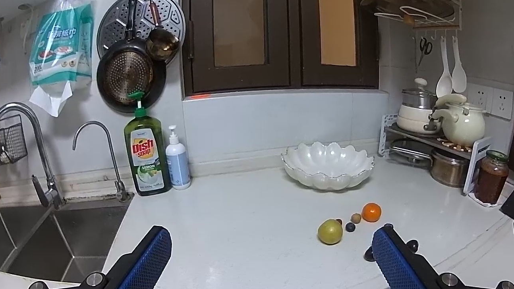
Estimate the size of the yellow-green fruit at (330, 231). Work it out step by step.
Actual span: about 4.8 cm
Endpoints: (317, 231), (342, 231)
Span in pixels = 342 - 317 = 25 px
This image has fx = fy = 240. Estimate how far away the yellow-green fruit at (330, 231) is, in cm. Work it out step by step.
Distance = focal length * actual span / span in pixels = 240 * 4.8 / 25 = 46.1 cm
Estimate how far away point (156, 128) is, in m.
0.62
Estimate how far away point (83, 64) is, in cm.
52.7
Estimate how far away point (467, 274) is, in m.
0.30
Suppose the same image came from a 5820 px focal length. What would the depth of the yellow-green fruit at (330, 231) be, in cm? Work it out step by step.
Distance = focal length * actual span / span in pixels = 5820 * 4.8 / 25 = 1117.4 cm
